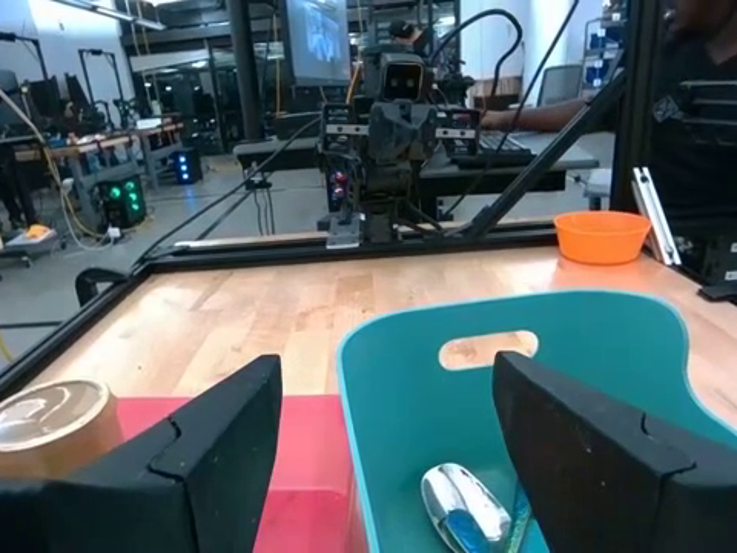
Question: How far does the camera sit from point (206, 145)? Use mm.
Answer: 5514 mm

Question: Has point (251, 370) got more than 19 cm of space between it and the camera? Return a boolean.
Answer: false

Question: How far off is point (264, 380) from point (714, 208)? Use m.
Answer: 0.916 m

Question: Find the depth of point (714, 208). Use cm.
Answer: 80.5 cm

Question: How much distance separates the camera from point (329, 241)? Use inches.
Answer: 31.3 in

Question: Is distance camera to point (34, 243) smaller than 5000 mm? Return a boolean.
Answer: true

